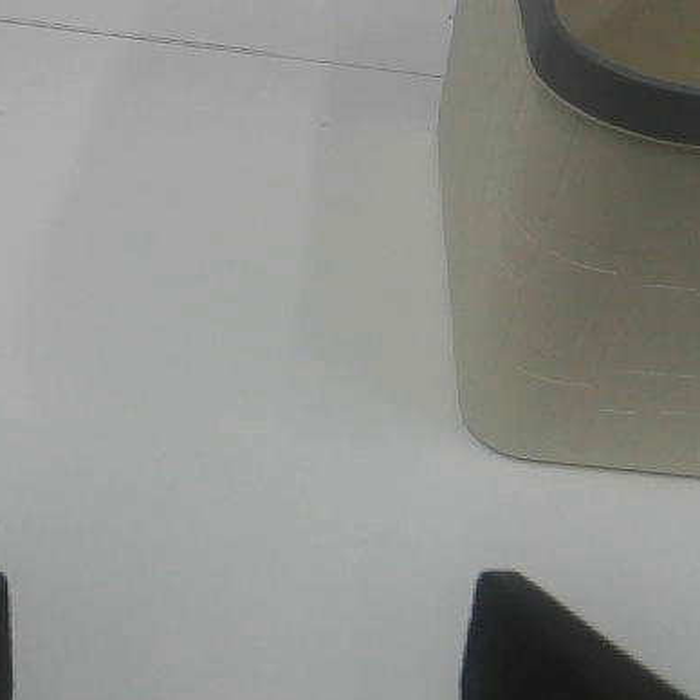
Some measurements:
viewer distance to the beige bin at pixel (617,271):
36 centimetres
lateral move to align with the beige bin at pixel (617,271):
right 15 centimetres
